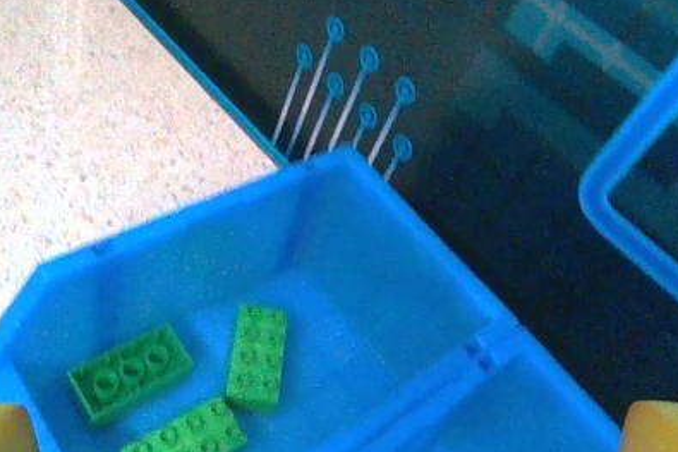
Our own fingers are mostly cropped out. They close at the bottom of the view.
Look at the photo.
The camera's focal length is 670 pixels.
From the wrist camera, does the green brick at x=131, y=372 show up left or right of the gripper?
left
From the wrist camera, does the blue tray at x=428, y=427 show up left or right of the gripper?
right
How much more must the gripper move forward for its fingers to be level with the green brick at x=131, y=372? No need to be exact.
0.24 m
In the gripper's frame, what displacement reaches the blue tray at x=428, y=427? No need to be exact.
right by 0.05 m, down by 0.17 m, forward by 0.17 m
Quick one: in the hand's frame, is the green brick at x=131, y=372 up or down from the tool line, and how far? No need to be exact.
down by 0.20 m
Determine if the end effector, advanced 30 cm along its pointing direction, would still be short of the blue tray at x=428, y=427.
no
